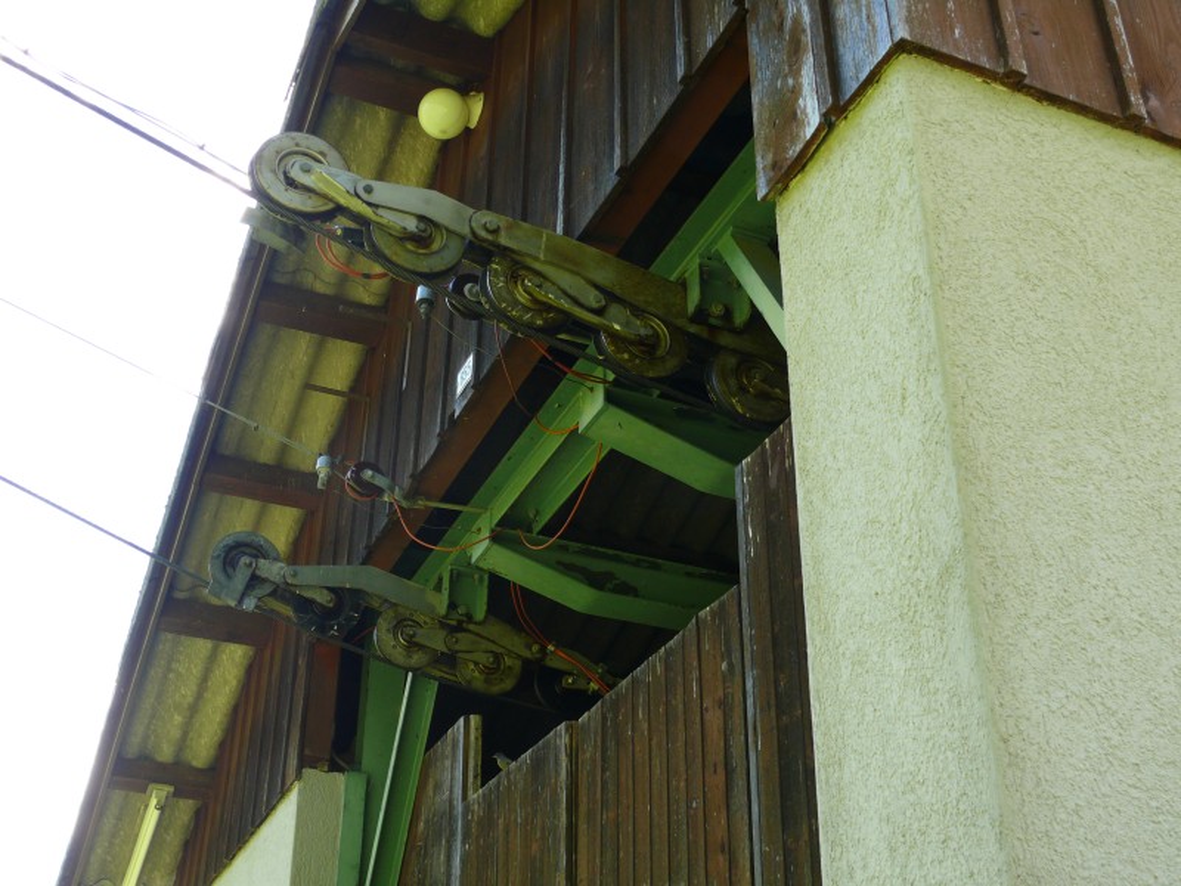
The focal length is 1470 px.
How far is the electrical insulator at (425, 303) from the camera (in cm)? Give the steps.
Edges: (426, 286), (422, 318)
Physical size ~ 8.4 cm
Apparent size = sqrt((426 - 422)**2 + (318 - 286)**2) = 32 px
Distance from the camera = focal length * physical size / apparent size = 1470 * 8.4 / 32 = 385.9 cm
